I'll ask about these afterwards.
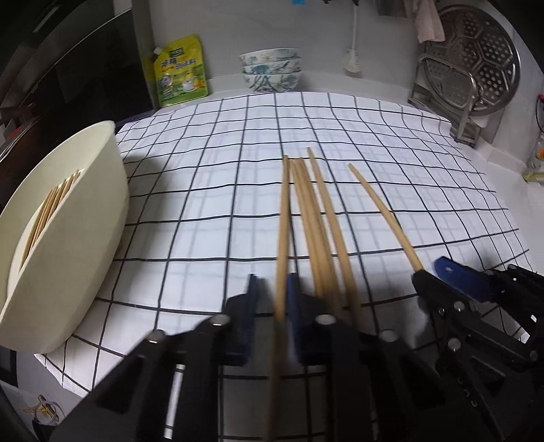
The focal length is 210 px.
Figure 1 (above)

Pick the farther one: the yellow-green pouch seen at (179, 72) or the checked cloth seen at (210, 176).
The yellow-green pouch.
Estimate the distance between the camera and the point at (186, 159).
0.224 meters.
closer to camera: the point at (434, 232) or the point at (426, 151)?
The point at (434, 232).
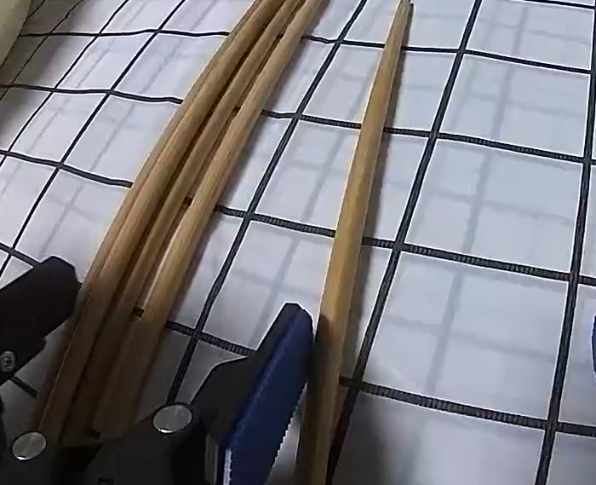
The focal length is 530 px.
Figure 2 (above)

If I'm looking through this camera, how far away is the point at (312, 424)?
0.117 meters.
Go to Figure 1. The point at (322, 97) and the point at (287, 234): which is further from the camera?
The point at (322, 97).
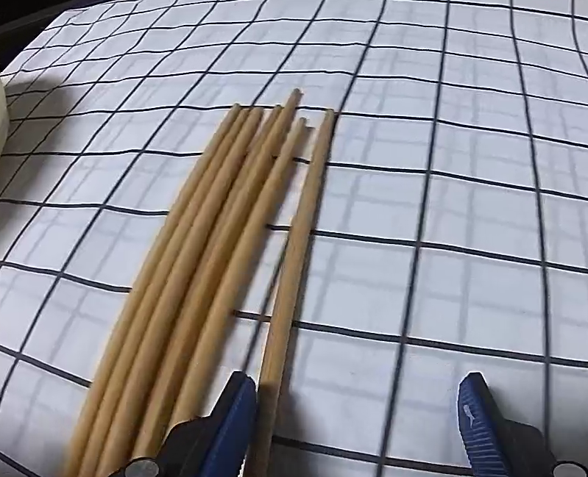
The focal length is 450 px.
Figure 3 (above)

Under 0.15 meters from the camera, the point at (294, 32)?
No.
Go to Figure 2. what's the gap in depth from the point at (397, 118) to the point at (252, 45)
0.037 meters.
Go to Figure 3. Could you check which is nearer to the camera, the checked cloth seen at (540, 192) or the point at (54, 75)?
The checked cloth seen at (540, 192).
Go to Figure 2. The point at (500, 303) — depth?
0.122 meters.
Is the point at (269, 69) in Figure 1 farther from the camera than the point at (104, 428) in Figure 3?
Yes.
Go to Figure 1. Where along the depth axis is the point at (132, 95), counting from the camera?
0.334 meters.
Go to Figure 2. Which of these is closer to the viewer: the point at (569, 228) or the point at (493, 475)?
The point at (493, 475).
